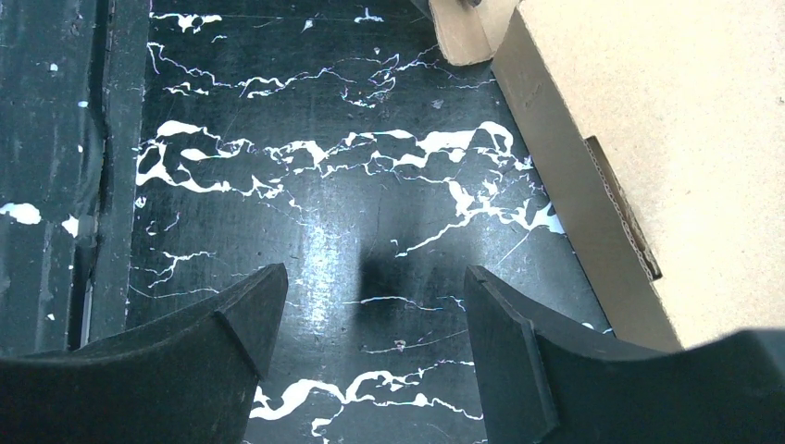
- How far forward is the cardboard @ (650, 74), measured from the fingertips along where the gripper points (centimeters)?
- Approximately 5.8 cm
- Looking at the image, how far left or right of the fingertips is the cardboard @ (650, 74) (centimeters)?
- 10.7 cm to the right
